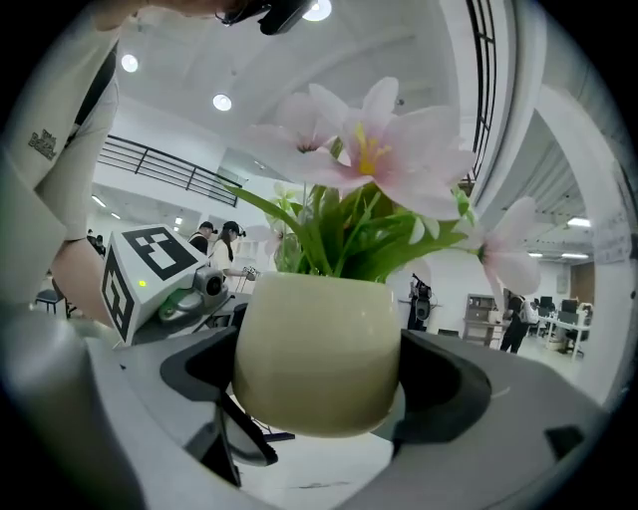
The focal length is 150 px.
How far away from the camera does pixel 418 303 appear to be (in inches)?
101.90

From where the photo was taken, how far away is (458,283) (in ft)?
9.020

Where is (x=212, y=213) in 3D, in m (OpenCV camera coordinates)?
(-2.881, -1.118, 3.539)

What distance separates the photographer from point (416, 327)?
8.879 ft

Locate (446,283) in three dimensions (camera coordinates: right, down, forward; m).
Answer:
(3.002, 0.679, 2.895)

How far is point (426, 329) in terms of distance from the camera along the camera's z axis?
9.021ft

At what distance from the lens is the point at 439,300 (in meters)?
2.917

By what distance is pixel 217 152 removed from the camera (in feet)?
11.732

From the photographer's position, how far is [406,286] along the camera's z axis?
10.432 feet

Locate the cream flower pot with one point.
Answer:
[319, 354]

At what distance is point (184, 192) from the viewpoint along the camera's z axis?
2.998 metres
